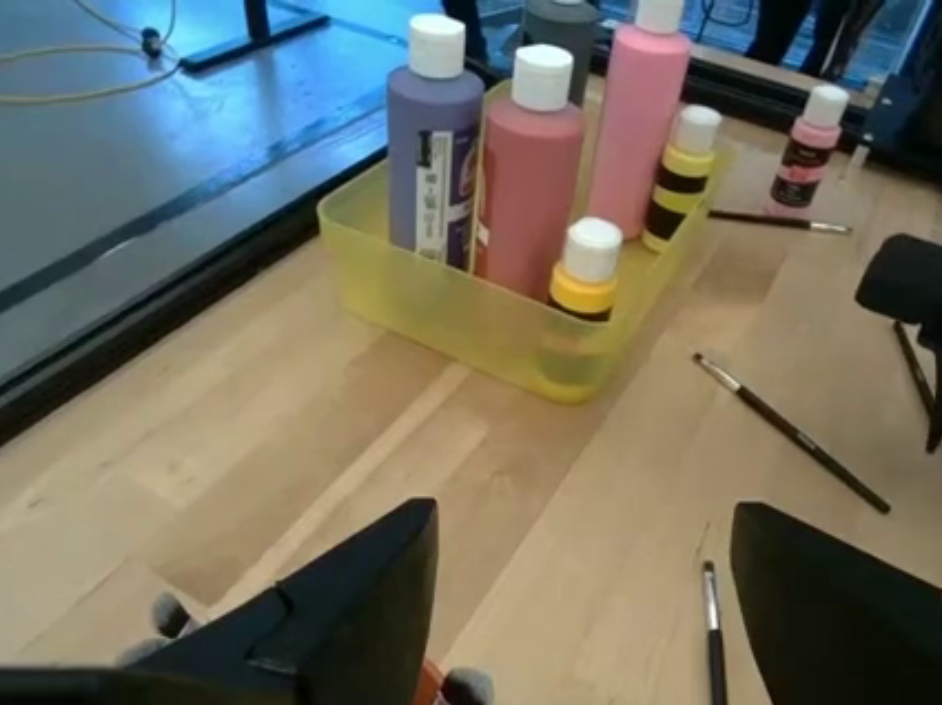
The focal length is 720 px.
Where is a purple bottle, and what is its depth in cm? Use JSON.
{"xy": [433, 89], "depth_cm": 35.3}
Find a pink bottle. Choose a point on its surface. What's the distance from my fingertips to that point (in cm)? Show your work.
Where the fingertips would meet: pixel (583, 531), depth ≈ 11.0 cm
Pink bottle: pixel (650, 56), depth ≈ 43.9 cm
Forward = object depth - fingertip depth = 43.9 - 11.0 = 32.9 cm
Right of the fingertips ≈ 7.2 cm
Down from the fingertips ≈ -23.4 cm
Straight-line distance = √(forward² + right² + down²) = √(32.9² + 7.2² + (-23.4)²) = 41.0 cm
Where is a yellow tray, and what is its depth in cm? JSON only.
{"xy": [550, 353], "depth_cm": 37.8}
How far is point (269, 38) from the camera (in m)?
2.853
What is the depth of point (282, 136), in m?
2.326
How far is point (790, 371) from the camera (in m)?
0.447
